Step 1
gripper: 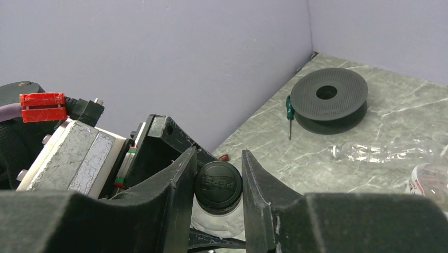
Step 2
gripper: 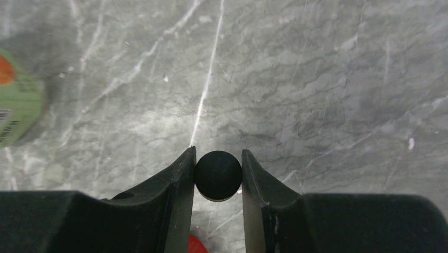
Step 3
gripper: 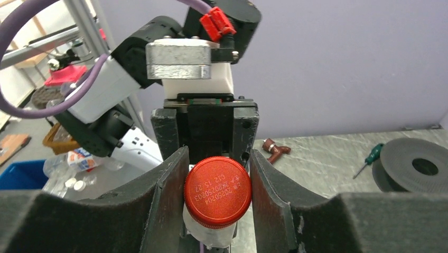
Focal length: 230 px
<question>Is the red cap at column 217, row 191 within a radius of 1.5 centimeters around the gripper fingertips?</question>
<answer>No.</answer>
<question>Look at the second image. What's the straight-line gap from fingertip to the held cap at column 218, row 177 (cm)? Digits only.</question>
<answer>2.0</answer>
